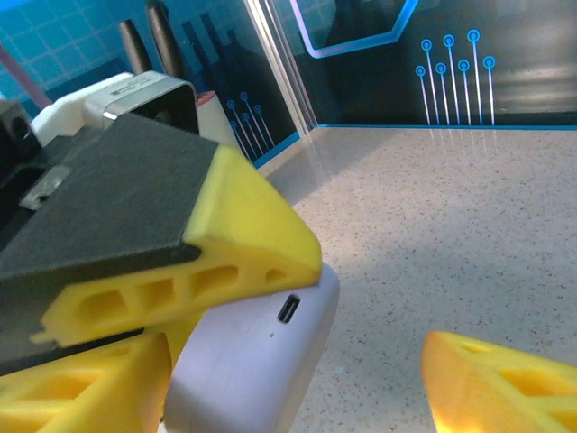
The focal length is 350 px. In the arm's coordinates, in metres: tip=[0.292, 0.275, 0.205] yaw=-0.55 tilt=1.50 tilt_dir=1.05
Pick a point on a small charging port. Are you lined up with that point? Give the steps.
Small charging port: pixel (290, 308)
Going straight down, the gripper lands at: (295, 351)
Gap right in the image ≈ 0.005 m
Gap up in the image ≈ -0.003 m
Image right, in the arm's axes = (cos(yaw), sin(yaw)) = (cos(-0.55), sin(-0.55)) = (0.853, -0.523)
Image up, in the arm's axes = (-sin(yaw), cos(yaw)) = (0.523, 0.853)
Move = gap right * image right + gap up * image up = 0.005 * (0.853, -0.523) + (-0.003) * (0.523, 0.853) = (0.003, -0.005) m
Target = tip + move = (0.292, 0.275) + (0.003, -0.005) = (0.295, 0.270) m
Length of the move = sqrt(0.003^2 + (-0.005)^2) = 0.006 m
Lined up (within 0.02 m)? 0.006 < 0.02, so yes
